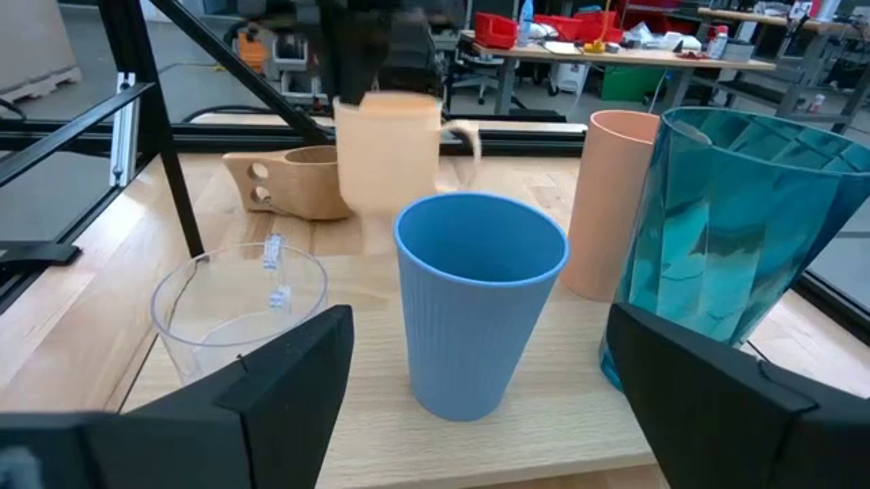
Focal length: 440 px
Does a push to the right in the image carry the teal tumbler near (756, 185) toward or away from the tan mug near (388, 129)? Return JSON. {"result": "away from"}
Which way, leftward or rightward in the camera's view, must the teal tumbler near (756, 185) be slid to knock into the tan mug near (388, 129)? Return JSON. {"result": "leftward"}
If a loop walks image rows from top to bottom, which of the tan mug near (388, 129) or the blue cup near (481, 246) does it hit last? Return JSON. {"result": "the blue cup"}
